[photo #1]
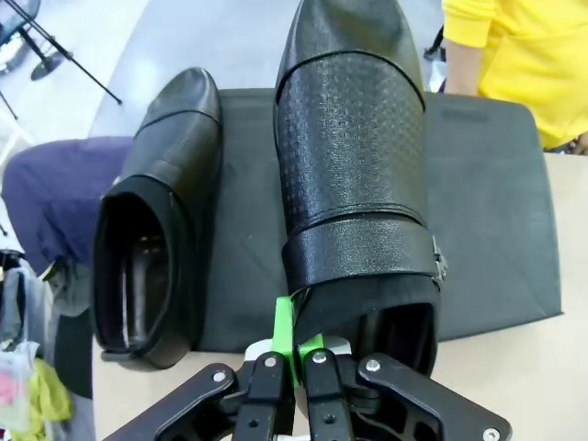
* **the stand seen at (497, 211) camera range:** 29.4 cm
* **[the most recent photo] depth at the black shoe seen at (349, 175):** 11.8 cm
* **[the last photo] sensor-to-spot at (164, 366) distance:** 20.3 cm
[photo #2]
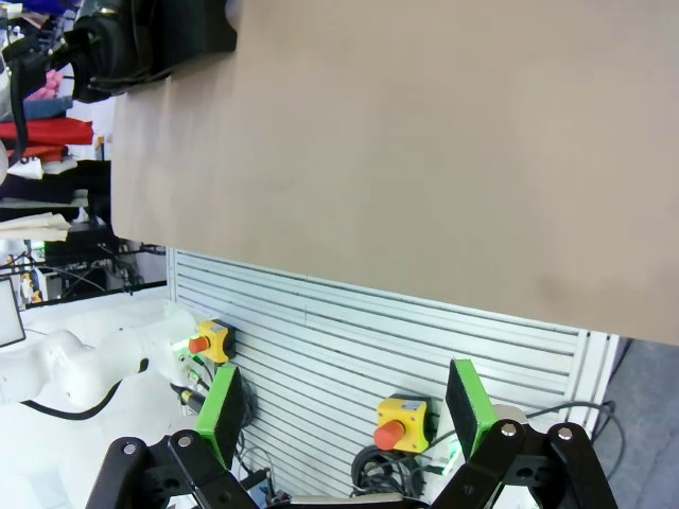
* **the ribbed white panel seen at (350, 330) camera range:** 66.9 cm
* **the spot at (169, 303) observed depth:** 101.9 cm
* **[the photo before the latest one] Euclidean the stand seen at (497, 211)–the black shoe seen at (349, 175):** 25.4 cm
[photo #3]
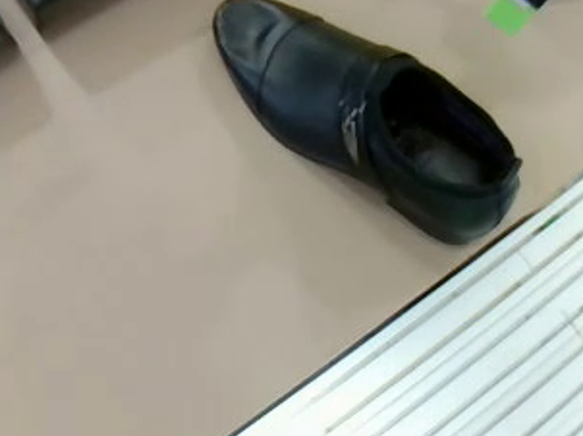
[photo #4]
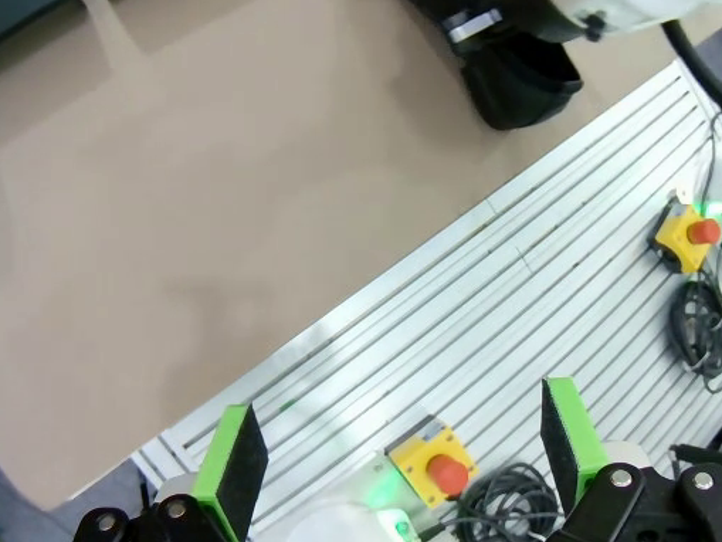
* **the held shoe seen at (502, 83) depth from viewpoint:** 40.9 cm
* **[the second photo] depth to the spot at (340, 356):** 69.3 cm
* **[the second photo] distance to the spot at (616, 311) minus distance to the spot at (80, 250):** -224.2 cm
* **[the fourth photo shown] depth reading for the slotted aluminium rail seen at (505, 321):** 63.7 cm
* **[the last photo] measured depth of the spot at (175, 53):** 41.2 cm
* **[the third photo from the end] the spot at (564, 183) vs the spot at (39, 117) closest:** the spot at (564, 183)
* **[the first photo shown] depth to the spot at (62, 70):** 187.3 cm
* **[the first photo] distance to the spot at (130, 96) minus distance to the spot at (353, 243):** 159.0 cm
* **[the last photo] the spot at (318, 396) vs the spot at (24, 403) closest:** the spot at (24, 403)
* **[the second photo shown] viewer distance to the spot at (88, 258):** 263.8 cm
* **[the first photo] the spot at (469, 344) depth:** 32.6 cm
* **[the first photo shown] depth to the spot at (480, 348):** 32.3 cm
